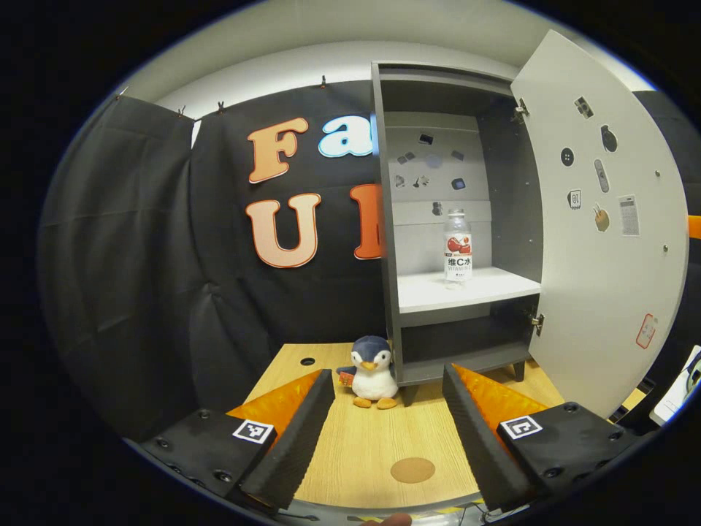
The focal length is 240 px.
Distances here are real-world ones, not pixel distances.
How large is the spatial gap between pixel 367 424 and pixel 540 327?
0.51m

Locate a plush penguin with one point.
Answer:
(372, 372)

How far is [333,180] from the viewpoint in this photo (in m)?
0.86

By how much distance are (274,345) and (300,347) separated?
239 millimetres

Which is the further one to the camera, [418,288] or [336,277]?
[336,277]

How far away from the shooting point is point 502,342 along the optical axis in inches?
20.65

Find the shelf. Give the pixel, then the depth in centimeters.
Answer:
(471, 288), 49.0 centimeters

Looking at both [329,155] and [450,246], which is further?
[329,155]

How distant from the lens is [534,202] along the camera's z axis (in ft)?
1.38

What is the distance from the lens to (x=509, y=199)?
53.4 cm

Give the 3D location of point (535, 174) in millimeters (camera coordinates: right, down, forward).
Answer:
(420, -245, 387)

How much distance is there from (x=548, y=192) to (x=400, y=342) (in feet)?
1.61

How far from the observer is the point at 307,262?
36.48 inches

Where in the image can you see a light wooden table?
(370,446)

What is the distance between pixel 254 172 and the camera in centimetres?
88.4

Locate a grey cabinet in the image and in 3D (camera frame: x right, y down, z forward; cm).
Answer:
(428, 364), at (18.4, 28.6, 50.7)

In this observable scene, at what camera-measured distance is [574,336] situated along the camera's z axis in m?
0.28

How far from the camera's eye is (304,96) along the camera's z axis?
811mm

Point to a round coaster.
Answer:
[412, 470]

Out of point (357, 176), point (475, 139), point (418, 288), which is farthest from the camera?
point (357, 176)

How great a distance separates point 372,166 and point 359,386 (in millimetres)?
847

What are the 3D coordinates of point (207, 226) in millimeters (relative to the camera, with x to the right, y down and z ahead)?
(-620, -177, 867)
